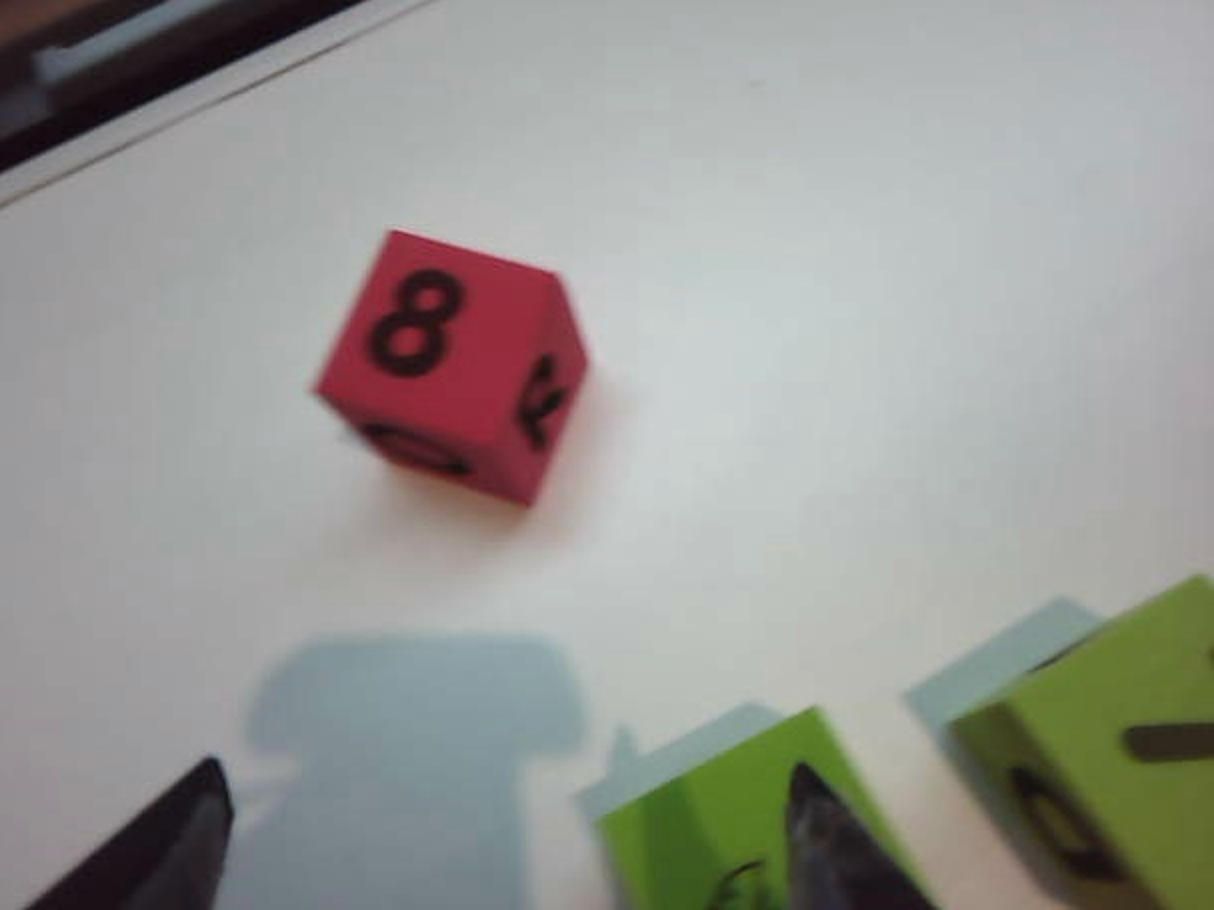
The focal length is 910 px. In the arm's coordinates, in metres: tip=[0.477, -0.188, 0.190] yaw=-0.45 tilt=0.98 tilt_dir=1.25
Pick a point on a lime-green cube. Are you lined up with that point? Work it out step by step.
Lime-green cube: pixel (1097, 741)
Where the gripper would land, going straight down: (635, 843)
Error right in the picture ≈ 0.089 m
Error up in the picture ≈ 0.018 m
Picture right, in the arm's axes = (cos(yaw), sin(yaw)) = (cos(-0.45), sin(-0.45)) = (0.900, -0.435)
Picture up, in the arm's axes = (-sin(yaw), cos(yaw)) = (0.435, 0.900)
Move = error right × picture right + error up × picture up = 0.089 × (0.900, -0.435) + 0.018 × (0.435, 0.900) = (0.088, -0.023) m
Goal = tip + move = (0.477, -0.188) + (0.088, -0.023) = (0.565, -0.211) m
Distance to move = √(0.088² + (-0.023)²) = 0.091 m
Lined up (within 0.02 m)? 0.091 ≥ 0.02, so no
